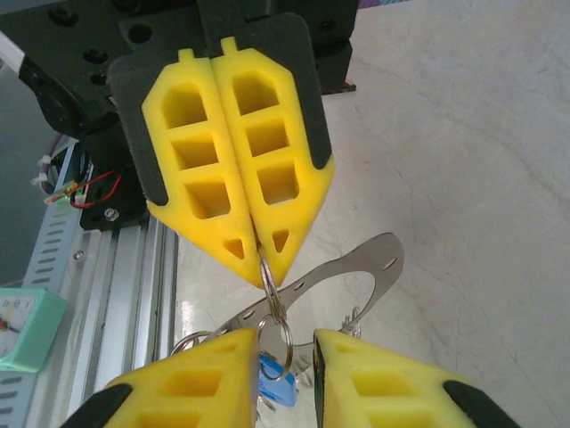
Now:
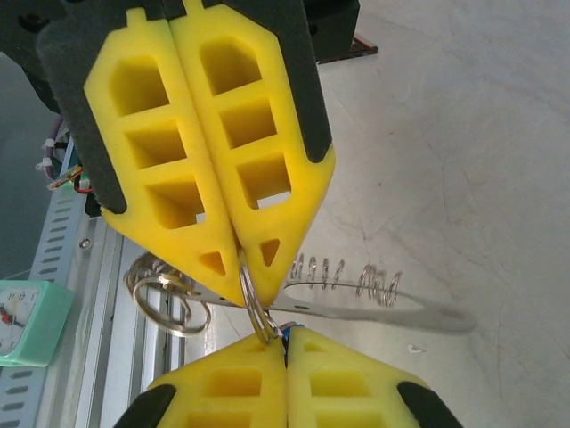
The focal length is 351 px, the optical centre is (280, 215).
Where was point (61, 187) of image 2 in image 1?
[56, 202]
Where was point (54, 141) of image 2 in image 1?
[51, 158]
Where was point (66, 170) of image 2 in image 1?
[61, 186]
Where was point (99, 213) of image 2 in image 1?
[95, 226]
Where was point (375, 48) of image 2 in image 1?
[353, 86]
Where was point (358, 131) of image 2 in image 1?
[337, 159]
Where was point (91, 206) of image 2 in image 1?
[87, 220]
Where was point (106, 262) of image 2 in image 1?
[99, 273]
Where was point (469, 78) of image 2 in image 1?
[435, 116]
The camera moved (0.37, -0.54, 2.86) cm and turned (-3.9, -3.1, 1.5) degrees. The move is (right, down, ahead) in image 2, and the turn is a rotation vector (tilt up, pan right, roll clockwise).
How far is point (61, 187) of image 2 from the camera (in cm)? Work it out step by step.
In image 1: (56, 202)
Lens distortion: small
Without the rotation = (56, 202) rotated by (3.9, 3.1, -1.5) degrees = (80, 184)
Parallax in x = 80 - 61 = 19 px
Pixels from centre = 80 - 280 = -200 px
Depth = (focal length * move right - pixels from centre * move ahead) / parallax = (351 * 0.37 - (-200) * 2.86) / 19 = (129.87 - (-572)) / 19 = 701.87 / 19 = 36.9 cm
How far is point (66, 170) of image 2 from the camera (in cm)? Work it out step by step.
In image 1: (61, 186)
Lens distortion: small
Without the rotation = (61, 186) rotated by (3.9, 3.1, -1.5) degrees = (84, 168)
Parallax in x = 84 - 66 = 18 px
Pixels from centre = 84 - 280 = -196 px
Depth = (focal length * move right - pixels from centre * move ahead) / parallax = (351 * 0.37 - (-196) * 2.86) / 18 = (129.87 - (-560.56)) / 18 = 690.43 / 18 = 38.4 cm
